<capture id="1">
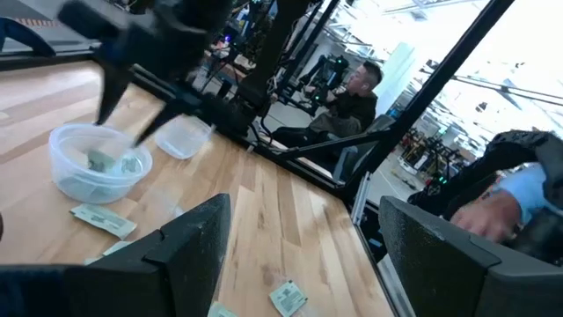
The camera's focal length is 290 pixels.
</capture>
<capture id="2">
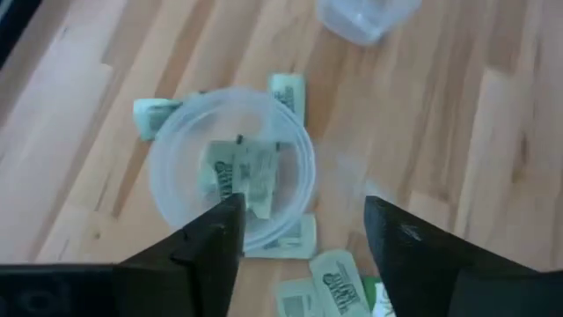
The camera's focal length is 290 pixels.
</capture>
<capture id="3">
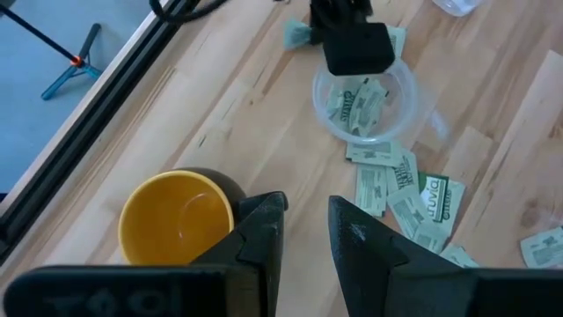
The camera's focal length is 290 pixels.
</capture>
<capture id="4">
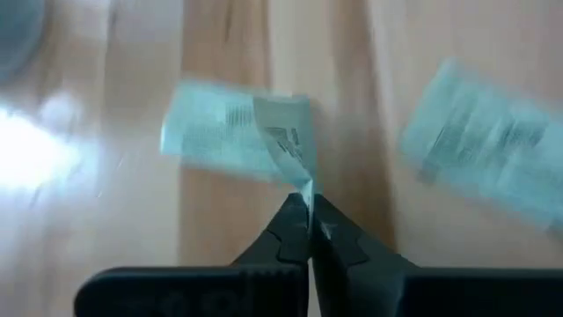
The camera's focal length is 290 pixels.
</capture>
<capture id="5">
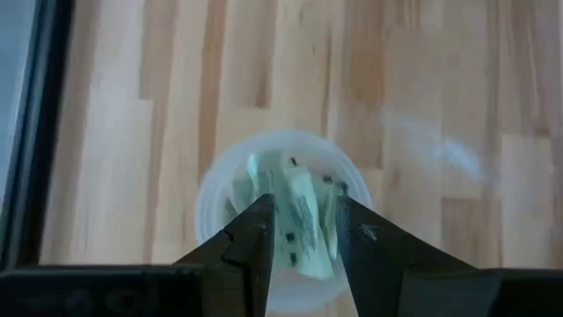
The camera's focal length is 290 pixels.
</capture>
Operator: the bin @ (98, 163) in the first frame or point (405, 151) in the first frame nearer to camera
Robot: The bin @ (98, 163) in the first frame
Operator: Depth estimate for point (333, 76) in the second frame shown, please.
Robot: Approximately 27 cm
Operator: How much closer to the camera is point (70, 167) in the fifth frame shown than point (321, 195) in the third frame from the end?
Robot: 8 cm
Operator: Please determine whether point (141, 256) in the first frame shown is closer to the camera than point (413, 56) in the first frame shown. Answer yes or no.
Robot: Yes
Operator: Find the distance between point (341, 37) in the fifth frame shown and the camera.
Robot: Approximately 23 cm
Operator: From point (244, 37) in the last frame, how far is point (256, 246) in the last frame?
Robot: Approximately 21 cm
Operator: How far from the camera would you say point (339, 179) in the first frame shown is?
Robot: Approximately 91 cm
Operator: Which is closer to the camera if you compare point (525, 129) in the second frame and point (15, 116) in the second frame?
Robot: Point (15, 116) in the second frame
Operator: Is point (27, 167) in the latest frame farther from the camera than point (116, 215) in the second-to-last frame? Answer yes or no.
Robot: Yes
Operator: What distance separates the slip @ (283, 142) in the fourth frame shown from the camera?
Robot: Approximately 11 cm
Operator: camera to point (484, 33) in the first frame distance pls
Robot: Approximately 64 cm
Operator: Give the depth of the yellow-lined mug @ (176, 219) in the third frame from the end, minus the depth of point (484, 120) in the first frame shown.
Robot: -316 cm
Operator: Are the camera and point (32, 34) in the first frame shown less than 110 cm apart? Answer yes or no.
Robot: Yes
